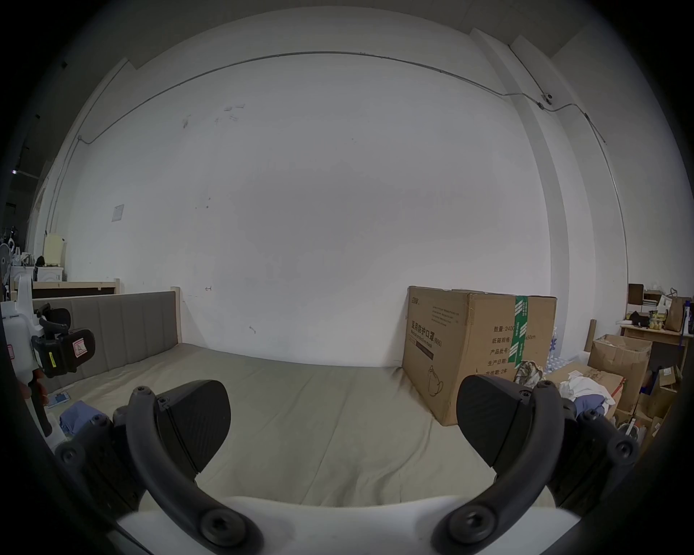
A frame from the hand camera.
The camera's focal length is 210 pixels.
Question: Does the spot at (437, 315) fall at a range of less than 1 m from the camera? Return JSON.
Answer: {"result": true}

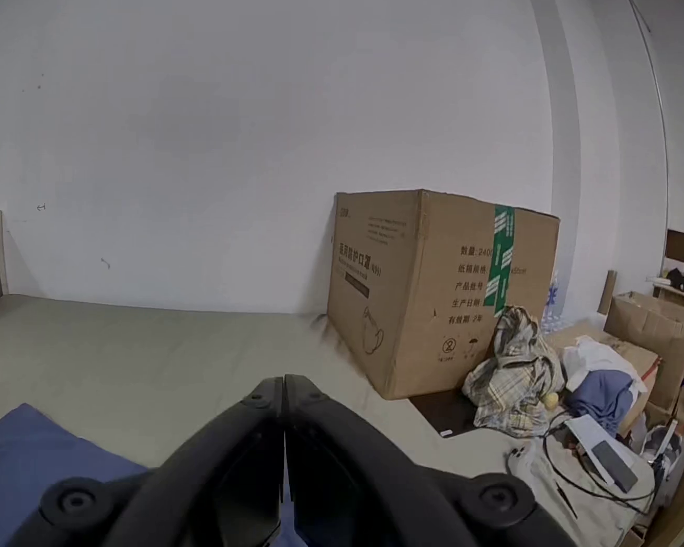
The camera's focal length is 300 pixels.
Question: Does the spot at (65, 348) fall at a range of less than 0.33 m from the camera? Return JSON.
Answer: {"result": false}

